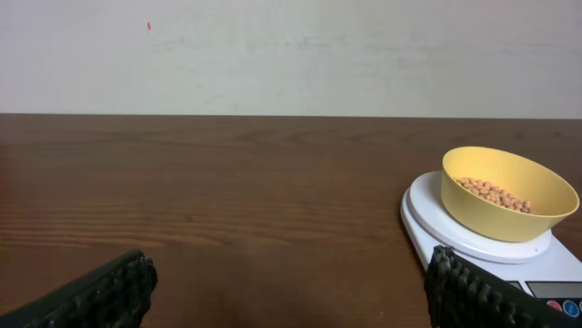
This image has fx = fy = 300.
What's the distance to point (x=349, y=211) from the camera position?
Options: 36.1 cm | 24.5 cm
36.1 cm

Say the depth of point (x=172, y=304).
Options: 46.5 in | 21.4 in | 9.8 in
9.8 in

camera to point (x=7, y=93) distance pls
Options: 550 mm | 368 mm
550 mm

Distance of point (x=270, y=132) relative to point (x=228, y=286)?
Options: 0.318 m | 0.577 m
0.318 m

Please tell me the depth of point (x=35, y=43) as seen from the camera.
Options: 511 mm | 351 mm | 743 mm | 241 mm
511 mm

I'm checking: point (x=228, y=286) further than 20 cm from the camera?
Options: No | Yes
Yes

